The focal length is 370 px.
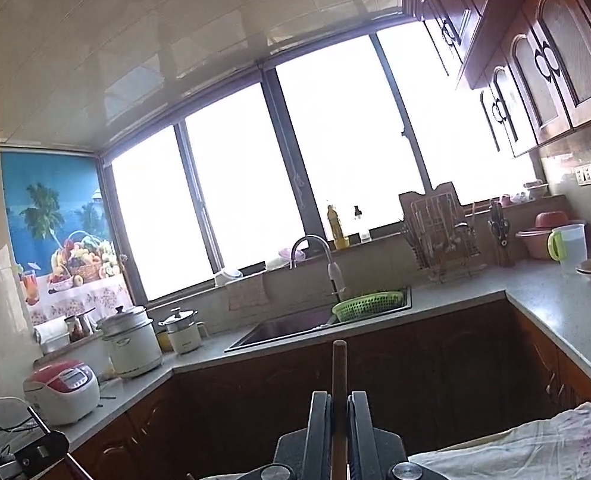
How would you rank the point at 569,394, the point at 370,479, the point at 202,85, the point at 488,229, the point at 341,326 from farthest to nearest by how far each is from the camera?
the point at 202,85
the point at 488,229
the point at 341,326
the point at 569,394
the point at 370,479

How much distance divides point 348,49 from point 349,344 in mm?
1654

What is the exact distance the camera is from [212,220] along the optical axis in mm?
2253

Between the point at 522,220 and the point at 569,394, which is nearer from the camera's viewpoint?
the point at 569,394

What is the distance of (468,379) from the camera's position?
3.784 feet

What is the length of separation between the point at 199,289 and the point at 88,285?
72.2 centimetres

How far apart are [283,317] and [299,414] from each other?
1.924 ft

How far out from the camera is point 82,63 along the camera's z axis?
4.563 feet

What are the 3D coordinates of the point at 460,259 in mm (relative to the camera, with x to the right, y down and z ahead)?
(714, 66, 1481)

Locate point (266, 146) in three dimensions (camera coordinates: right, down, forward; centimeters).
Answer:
(-17.3, -55.8, 211.8)

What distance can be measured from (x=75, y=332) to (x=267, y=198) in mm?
1317

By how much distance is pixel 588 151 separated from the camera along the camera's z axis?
1.11 metres

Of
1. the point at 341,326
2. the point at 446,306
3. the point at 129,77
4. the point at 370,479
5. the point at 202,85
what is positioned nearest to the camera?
the point at 370,479

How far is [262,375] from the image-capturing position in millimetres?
1386

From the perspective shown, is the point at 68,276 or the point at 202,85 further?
the point at 202,85

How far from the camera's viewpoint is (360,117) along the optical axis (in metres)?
1.95

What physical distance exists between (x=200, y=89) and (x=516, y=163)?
1908 millimetres

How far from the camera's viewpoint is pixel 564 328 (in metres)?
0.64

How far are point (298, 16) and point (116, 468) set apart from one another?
85.91 inches

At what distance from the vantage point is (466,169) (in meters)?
1.79

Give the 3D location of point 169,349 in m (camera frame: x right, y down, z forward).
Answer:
(-0.709, 0.576, 1.879)

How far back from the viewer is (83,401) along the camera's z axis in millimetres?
1094

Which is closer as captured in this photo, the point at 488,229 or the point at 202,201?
the point at 488,229
